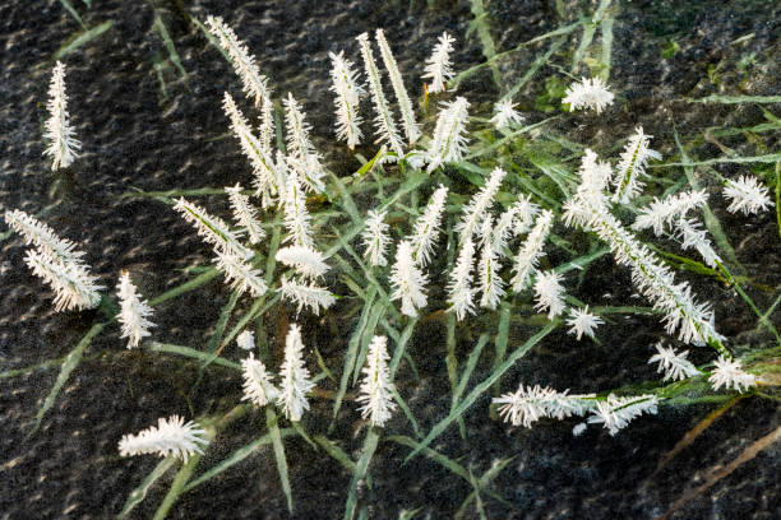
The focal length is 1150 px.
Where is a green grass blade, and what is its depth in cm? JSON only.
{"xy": [483, 388], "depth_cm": 42.4}
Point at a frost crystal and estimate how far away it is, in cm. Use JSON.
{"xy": [641, 260], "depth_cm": 40.7}
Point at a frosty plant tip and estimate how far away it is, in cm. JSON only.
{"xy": [60, 124], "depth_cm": 47.6}
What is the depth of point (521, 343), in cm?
43.2
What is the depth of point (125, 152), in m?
0.487
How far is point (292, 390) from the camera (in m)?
0.408
